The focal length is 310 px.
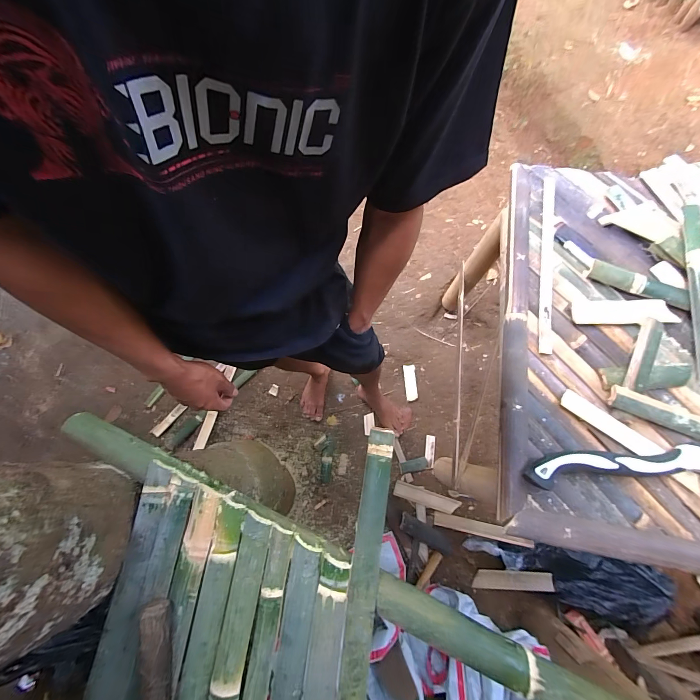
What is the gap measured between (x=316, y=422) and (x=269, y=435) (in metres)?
0.179

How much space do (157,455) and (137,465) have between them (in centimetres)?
2.9

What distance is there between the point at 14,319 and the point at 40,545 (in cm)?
147.1

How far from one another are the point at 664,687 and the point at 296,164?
1.395 meters

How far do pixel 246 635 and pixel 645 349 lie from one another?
0.788 meters

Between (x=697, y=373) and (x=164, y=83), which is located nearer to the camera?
(x=164, y=83)

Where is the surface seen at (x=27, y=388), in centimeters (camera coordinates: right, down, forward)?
(-127.7, 15.2, 124.1)

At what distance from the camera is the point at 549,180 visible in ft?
2.376

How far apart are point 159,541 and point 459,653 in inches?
17.07

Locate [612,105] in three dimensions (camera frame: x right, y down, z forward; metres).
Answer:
(1.352, -1.259, 1.615)

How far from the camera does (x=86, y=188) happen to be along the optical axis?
0.204 m

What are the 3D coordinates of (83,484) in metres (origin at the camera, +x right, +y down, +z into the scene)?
(-0.359, 0.182, 0.422)

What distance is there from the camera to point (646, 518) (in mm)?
519

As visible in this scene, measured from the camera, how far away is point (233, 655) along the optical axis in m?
0.408

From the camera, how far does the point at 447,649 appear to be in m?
0.408

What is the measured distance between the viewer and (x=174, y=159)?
19.7cm

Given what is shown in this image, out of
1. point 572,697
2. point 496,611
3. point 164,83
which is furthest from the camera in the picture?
point 496,611

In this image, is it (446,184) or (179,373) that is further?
(179,373)

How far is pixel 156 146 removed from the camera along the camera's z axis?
0.182 m

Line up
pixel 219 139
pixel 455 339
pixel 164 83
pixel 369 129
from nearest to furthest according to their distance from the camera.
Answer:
pixel 164 83, pixel 219 139, pixel 369 129, pixel 455 339

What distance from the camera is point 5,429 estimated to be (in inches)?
46.85

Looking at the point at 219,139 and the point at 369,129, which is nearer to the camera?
the point at 219,139

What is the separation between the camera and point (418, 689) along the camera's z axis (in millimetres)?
794
